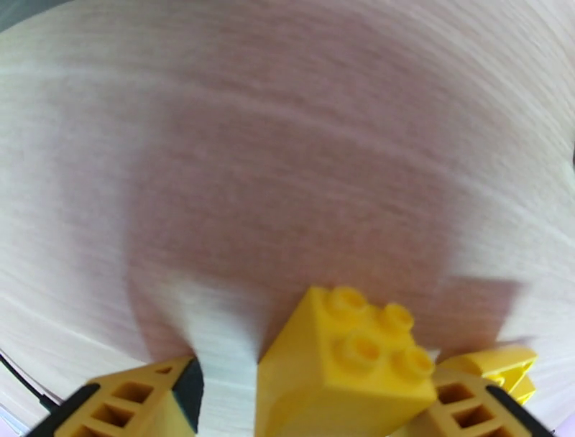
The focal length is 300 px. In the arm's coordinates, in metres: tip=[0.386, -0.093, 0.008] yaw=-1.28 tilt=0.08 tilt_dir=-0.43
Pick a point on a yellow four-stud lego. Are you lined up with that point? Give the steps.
Yellow four-stud lego: pixel (348, 367)
Spot straight below the gripper: (296, 369)
Offset right in the image: about 0.007 m
Offset up in the image: about 0.034 m
Image right, in the arm's axes = (cos(yaw), sin(yaw)) = (cos(-1.28), sin(-1.28)) = (0.287, -0.958)
Image up, in the arm's axes = (-sin(yaw), cos(yaw)) = (0.958, 0.287)
Move = offset right * image right + offset up * image up = 0.007 * (0.287, -0.958) + 0.034 * (0.958, 0.287) = (0.035, 0.003) m
New position = tip + move = (0.386, -0.093) + (0.035, 0.003) = (0.421, -0.090) m
Length of the move = sqrt(0.035^2 + 0.003^2) = 0.035 m
Lined up (within 0.02 m)? 0.035 >= 0.02, so no
